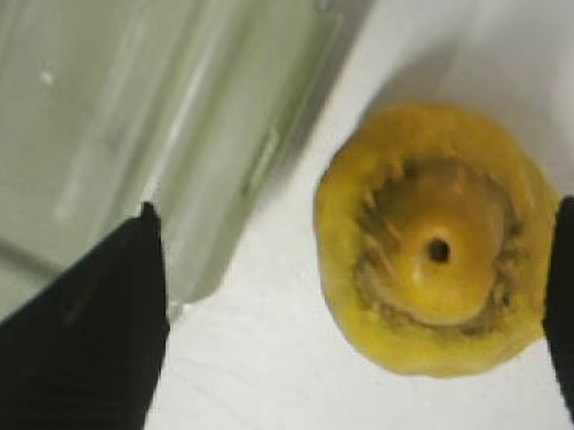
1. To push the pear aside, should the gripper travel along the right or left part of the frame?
Right.
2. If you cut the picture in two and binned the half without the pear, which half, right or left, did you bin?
Left.
